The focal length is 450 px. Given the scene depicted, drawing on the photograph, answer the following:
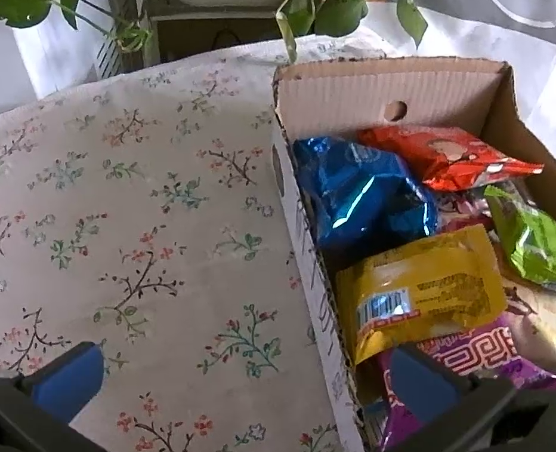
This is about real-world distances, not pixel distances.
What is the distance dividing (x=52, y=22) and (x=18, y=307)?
321 millimetres

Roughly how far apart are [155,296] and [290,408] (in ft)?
0.36

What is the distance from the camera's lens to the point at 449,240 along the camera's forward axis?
212 millimetres

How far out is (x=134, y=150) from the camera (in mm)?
356

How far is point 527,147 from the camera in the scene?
0.30 metres

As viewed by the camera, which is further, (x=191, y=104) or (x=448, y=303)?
(x=191, y=104)

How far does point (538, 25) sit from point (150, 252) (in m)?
0.53

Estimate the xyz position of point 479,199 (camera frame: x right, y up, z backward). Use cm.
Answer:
(13.4, 1.9, -27.4)

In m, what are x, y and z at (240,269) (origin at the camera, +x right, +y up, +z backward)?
(-0.024, -0.028, -0.285)

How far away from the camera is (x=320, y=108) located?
299 millimetres

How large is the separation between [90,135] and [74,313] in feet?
0.60

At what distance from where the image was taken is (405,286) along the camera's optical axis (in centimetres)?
19.5

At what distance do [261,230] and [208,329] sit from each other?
0.264 feet

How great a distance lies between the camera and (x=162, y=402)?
0.23m

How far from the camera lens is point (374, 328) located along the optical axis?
7.26 inches

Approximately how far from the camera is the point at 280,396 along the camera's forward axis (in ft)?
0.78

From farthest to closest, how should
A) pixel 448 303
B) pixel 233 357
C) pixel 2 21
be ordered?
pixel 2 21
pixel 233 357
pixel 448 303

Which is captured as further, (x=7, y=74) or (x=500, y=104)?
(x=7, y=74)

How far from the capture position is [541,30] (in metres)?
0.46

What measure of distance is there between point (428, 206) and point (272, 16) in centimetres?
51.1

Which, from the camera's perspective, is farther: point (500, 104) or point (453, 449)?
point (500, 104)

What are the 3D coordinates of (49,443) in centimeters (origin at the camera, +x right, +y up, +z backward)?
(-4.0, -3.8, -6.3)

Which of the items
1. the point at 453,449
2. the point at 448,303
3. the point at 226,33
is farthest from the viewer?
the point at 226,33
